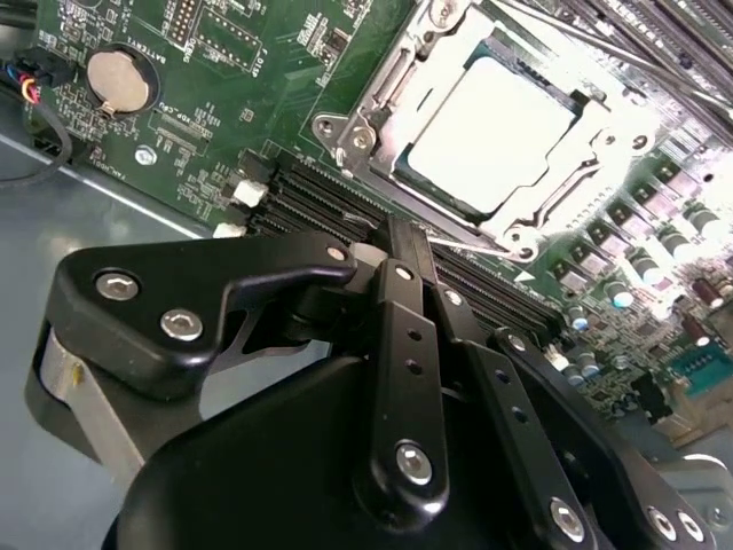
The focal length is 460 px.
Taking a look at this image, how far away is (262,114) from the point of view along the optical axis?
0.521ft

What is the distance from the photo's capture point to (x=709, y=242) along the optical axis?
0.583 feet

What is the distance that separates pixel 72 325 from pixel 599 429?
10.1 centimetres

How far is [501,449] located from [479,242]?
118 mm

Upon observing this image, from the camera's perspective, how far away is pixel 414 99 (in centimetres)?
14.6

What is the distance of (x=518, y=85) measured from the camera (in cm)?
14.1

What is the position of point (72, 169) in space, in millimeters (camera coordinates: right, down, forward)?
(-109, -39, 168)

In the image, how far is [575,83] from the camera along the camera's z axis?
0.471 feet

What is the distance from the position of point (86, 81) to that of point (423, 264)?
129 mm

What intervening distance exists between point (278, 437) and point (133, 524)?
2.1 centimetres

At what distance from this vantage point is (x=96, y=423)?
0.227 ft

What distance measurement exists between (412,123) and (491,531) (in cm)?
12.1

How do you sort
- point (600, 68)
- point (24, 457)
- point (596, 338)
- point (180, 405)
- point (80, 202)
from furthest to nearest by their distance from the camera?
1. point (24, 457)
2. point (596, 338)
3. point (80, 202)
4. point (600, 68)
5. point (180, 405)

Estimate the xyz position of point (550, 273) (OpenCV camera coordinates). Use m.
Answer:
(0.078, 0.000, 0.191)

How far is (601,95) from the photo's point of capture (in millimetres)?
146

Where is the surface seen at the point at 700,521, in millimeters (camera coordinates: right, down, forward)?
(61, 45, 82)

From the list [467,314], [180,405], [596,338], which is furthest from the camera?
[596,338]

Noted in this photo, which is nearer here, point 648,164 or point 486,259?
point 648,164

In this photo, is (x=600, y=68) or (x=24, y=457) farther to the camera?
(x=24, y=457)

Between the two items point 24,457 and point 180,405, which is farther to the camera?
point 24,457

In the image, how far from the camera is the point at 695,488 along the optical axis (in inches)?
7.14

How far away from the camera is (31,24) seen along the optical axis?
0.155 metres

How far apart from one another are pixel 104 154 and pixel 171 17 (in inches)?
2.33
